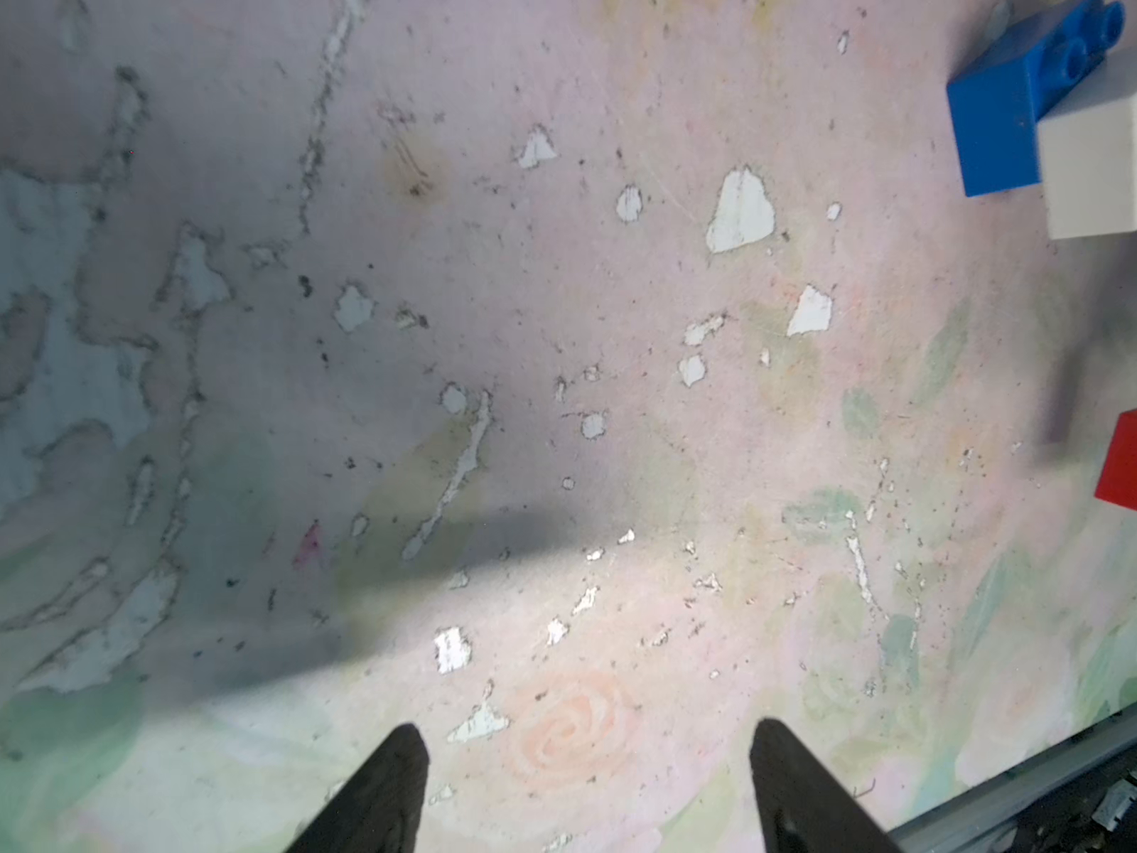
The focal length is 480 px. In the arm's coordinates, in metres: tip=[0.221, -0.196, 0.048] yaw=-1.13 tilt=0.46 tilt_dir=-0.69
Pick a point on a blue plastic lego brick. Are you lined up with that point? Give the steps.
Blue plastic lego brick: pixel (1050, 48)
Spot straight below the gripper: (533, 626)
Gap right in the image ≈ 0.131 m
Gap up in the image ≈ 0.133 m
Image right, in the arm's axes = (cos(yaw), sin(yaw)) = (cos(-1.13), sin(-1.13)) = (0.427, -0.904)
Image up, in the arm's axes = (-sin(yaw), cos(yaw)) = (0.904, 0.427)
Move = gap right × image right + gap up × image up = 0.131 × (0.427, -0.904) + 0.133 × (0.904, 0.427) = (0.176, -0.062) m
Goal = tip + move = (0.221, -0.196) + (0.176, -0.062) = (0.397, -0.258) m
Length of the move = √(0.176² + (-0.062)²) = 0.187 m
Lined up (within 0.02 m)? 0.187 ≥ 0.02, so no
